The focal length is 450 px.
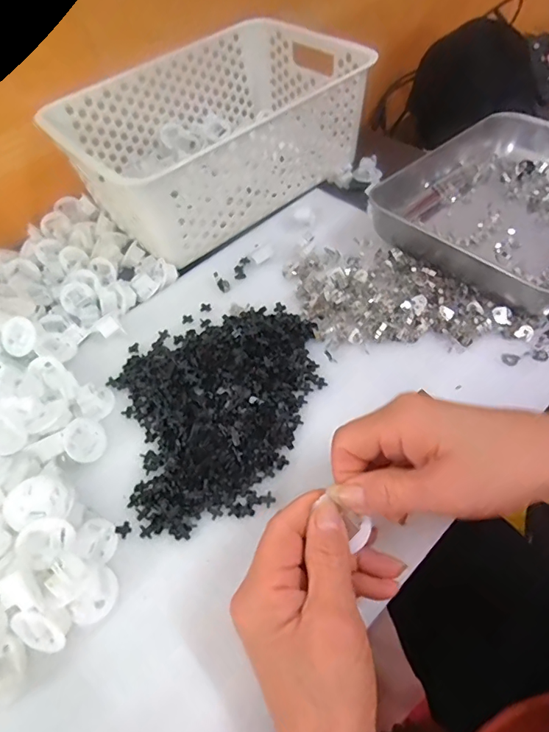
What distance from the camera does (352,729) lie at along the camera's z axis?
0.191 meters

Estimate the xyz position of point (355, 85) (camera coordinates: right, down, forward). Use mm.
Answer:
(87, -299, 486)

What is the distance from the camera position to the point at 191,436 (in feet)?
1.080

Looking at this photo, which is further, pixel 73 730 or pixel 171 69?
pixel 171 69

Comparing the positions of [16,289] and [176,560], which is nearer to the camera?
[176,560]

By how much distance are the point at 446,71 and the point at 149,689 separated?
741mm

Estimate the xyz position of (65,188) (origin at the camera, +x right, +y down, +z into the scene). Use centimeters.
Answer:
(-25.0, -21.2, 54.4)

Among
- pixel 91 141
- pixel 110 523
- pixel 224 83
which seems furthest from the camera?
pixel 224 83

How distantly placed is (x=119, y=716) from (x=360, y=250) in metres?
0.397

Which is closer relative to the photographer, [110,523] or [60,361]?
[110,523]

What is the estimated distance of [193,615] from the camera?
27.3 centimetres

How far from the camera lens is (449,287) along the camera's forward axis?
1.299 feet

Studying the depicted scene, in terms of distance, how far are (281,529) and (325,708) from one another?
0.252 ft

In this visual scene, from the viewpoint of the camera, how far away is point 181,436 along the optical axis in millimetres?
330

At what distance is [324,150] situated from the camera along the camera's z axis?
19.67 inches

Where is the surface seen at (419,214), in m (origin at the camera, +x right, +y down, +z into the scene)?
(0.146, -0.152, 0.458)

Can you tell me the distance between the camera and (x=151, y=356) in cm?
38.7

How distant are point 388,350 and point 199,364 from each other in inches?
6.06

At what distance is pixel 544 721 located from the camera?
0.326 meters

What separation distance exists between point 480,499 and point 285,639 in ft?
0.365

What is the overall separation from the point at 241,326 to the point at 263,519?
0.517 feet

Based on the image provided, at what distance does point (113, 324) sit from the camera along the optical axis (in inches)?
15.65

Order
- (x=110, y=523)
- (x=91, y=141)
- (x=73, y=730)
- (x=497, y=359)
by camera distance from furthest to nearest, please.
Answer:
(x=91, y=141) > (x=497, y=359) > (x=110, y=523) > (x=73, y=730)
